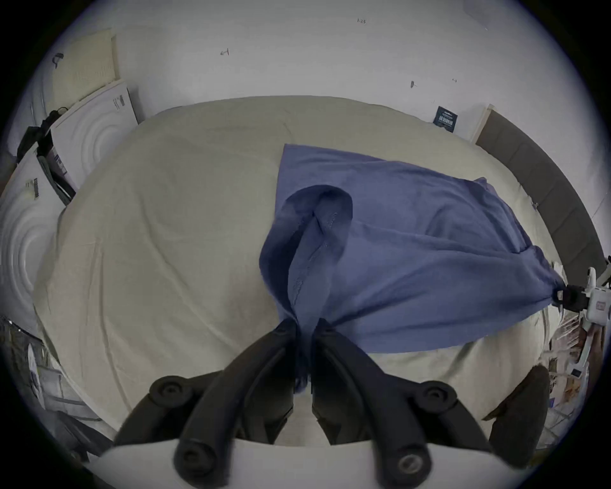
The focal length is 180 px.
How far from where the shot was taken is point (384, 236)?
0.619 feet

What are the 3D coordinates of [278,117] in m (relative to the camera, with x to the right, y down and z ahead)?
(-0.075, -0.347, 0.406)

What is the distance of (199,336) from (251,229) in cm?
12.6

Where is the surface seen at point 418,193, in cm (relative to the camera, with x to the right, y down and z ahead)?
(17.2, -7.9, 23.6)

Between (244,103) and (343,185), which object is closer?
(343,185)

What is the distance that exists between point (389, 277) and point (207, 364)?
0.196 metres

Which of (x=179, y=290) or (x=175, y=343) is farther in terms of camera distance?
(x=179, y=290)

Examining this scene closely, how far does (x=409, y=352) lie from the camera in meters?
0.142

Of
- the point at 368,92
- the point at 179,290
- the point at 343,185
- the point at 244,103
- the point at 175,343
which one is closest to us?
the point at 175,343

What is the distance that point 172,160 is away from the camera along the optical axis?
0.279 meters

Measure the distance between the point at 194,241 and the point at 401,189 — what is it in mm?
288

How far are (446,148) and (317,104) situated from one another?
0.489 meters

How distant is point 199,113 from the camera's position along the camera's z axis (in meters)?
0.481

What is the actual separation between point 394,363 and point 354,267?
10.7 cm

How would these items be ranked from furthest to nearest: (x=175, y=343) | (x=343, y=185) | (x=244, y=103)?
(x=244, y=103) → (x=343, y=185) → (x=175, y=343)

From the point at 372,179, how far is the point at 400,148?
0.223 m

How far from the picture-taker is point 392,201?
8.79 inches

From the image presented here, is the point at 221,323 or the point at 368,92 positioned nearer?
the point at 221,323

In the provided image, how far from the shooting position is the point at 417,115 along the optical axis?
729 mm

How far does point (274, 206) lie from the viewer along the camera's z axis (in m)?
0.219

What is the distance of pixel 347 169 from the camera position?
0.246 meters

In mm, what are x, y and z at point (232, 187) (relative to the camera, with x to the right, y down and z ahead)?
(-105, -82, 234)

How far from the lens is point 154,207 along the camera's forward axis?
21.1cm
